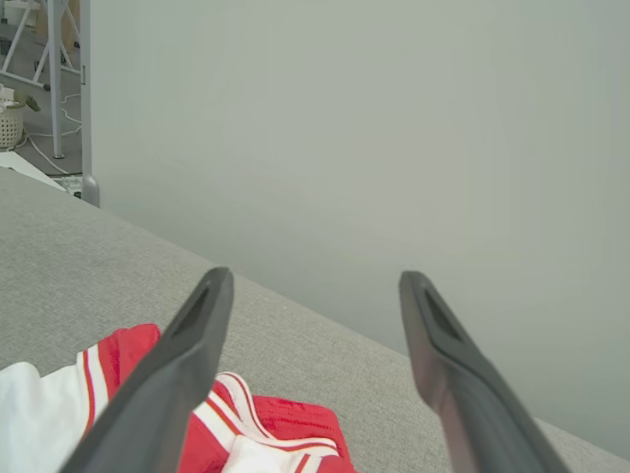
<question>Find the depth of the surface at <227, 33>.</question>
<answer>~58.6 cm.</answer>
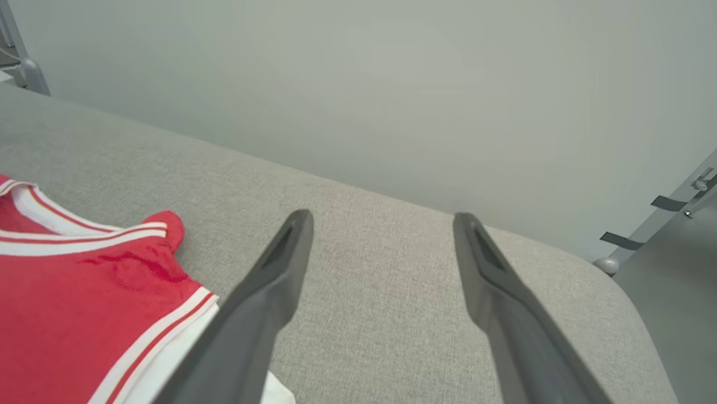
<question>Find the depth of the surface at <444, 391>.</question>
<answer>~25.8 cm.</answer>
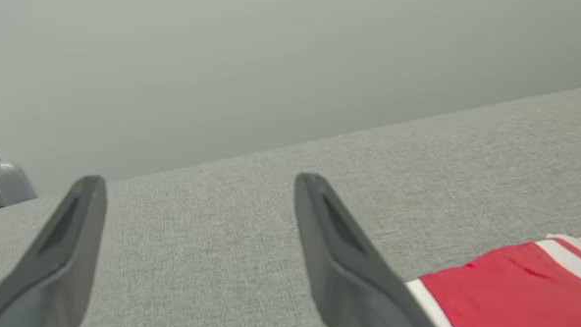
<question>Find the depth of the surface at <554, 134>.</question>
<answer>~37.8 cm.</answer>
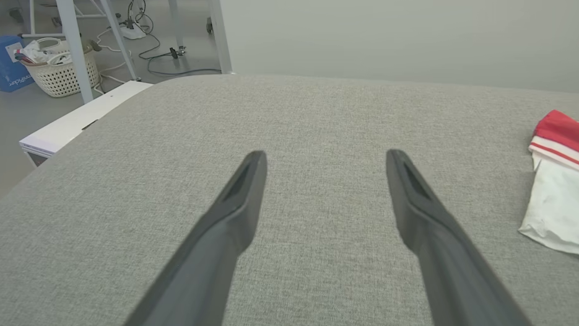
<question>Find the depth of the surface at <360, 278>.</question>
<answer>~19.4 cm.</answer>
